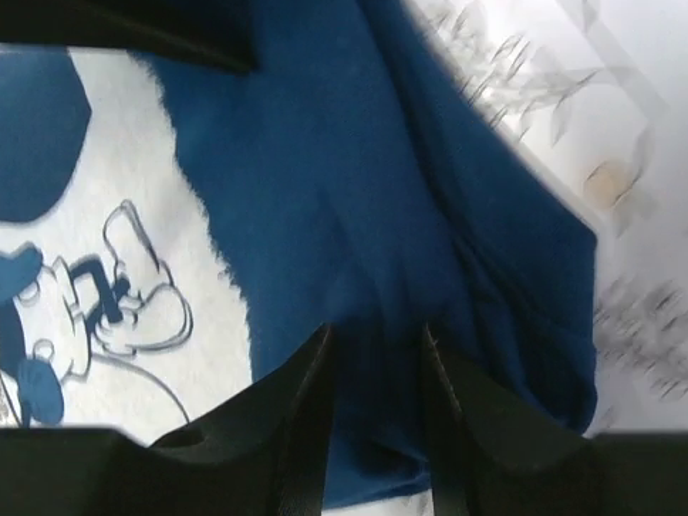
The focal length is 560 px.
Quick one: depth of the point at (368, 49)? (in metres)
Answer:
The point at (368, 49) is at a depth of 0.143 metres.
What is the distance between the camera and the point at (78, 22)? (in metres)
Answer:
The camera depth at the point at (78, 22) is 0.122 metres.
I need to know which is nearer the camera, the point at (675, 36) or the point at (347, 385).
Answer:
Of the two, the point at (675, 36) and the point at (347, 385), the one nearest the camera is the point at (675, 36).
